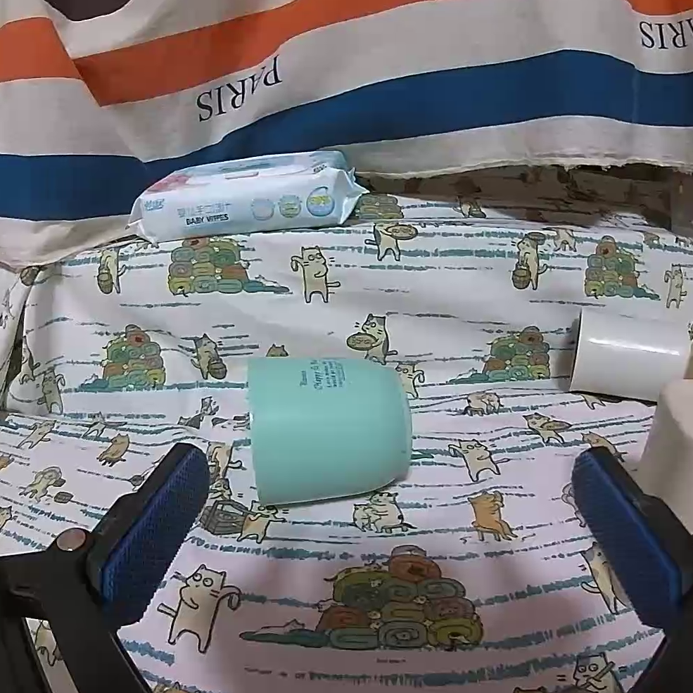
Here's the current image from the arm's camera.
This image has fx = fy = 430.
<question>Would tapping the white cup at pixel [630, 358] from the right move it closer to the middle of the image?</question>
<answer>yes</answer>
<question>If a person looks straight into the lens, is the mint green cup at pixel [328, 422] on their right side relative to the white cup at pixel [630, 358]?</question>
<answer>yes</answer>
